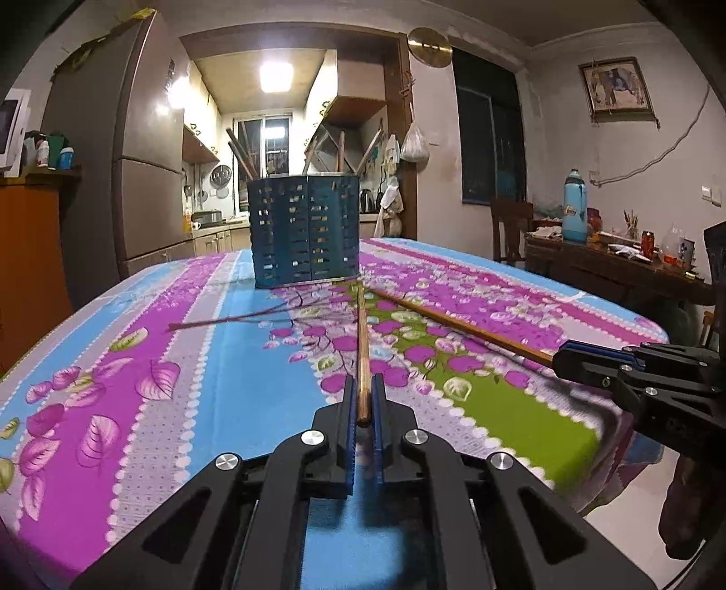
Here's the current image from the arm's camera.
sensor-to-surface at <332, 468> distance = 0.072 m.
the surface at <515, 464> z distance from camera = 0.062 m.
viewer distance to the surface at <548, 449> = 0.094 m.
closer: the surface at <432, 164> or the surface at <233, 231> = The surface at <432, 164>.
range the surface at <233, 231> to the surface at <522, 381> = 3.286 m.
more distant of the surface at <306, 71> / the surface at <522, 381> = The surface at <306, 71>.
the surface at <306, 71> to the surface at <332, 468> straight line = 3.083 m.
the surface at <515, 464> ↔ the surface at <432, 164> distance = 1.794 m.
